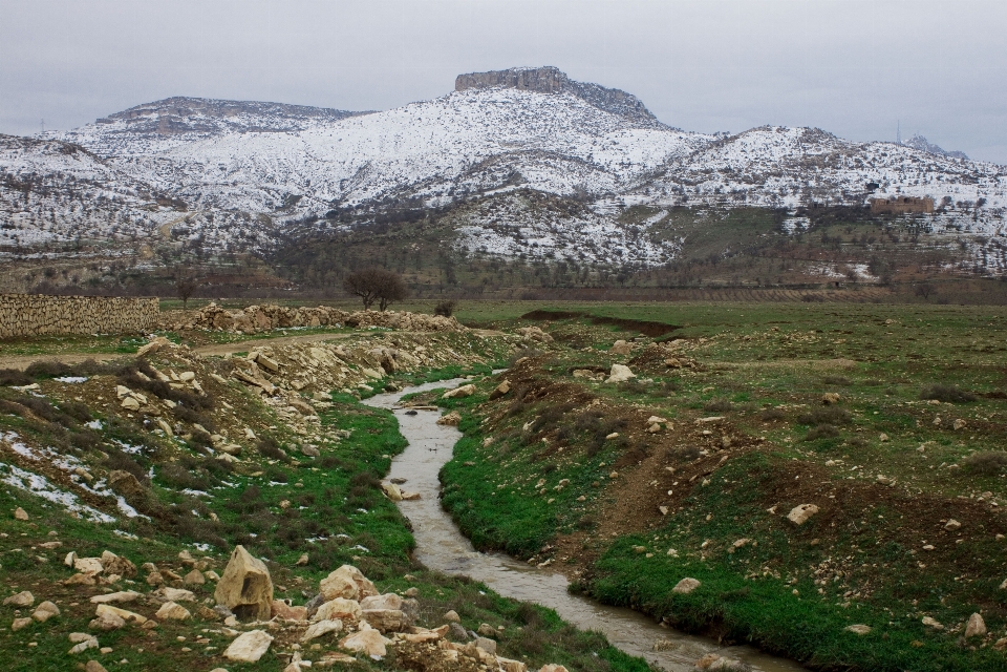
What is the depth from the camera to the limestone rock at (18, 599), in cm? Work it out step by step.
Opposite edges: (3, 600), (34, 600)
Actual span parallel to the image plane ≈ 35.0 cm
Span in the image = 34 - 3 = 31 px
Focal length ≈ 710 px
Distance from the camera = focal length · actual span / span in the image = 710 · 35.0 / 31 = 801.6 cm
